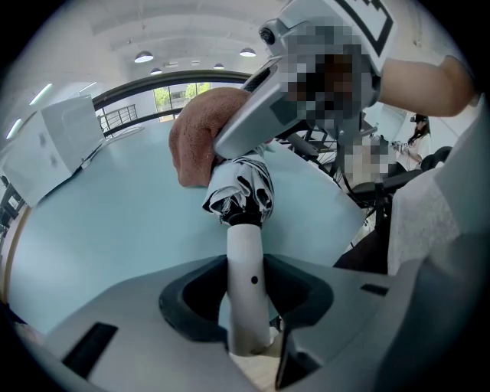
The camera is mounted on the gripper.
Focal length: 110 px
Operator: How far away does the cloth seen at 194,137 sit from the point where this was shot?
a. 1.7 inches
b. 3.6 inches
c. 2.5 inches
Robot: b
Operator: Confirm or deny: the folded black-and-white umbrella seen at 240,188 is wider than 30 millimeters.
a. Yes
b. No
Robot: a
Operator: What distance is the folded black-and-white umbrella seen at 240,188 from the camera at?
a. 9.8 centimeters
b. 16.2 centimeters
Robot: a
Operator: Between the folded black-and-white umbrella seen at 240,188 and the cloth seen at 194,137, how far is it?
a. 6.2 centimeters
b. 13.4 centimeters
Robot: a
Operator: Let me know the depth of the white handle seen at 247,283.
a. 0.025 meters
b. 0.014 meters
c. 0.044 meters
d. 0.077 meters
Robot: d
